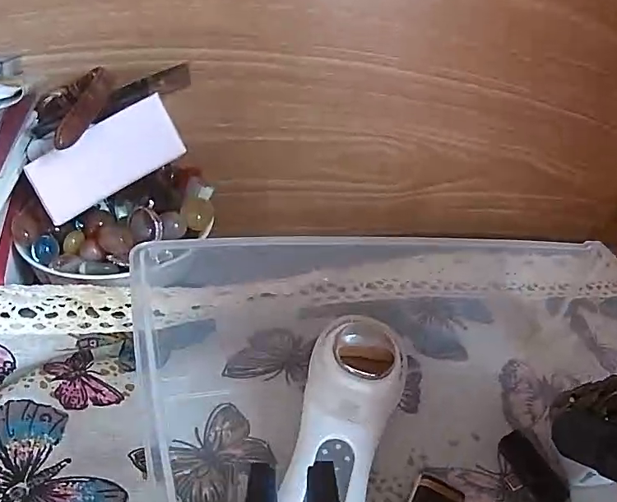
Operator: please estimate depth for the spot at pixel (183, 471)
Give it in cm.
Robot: Around 18.1 cm
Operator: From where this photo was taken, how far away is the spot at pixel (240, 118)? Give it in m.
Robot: Around 0.306 m
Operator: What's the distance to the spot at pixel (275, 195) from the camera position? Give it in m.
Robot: Around 0.342 m
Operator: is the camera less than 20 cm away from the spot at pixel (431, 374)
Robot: No
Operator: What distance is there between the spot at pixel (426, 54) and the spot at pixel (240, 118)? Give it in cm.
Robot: Around 12.9 cm
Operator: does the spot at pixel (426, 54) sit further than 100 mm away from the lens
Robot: Yes
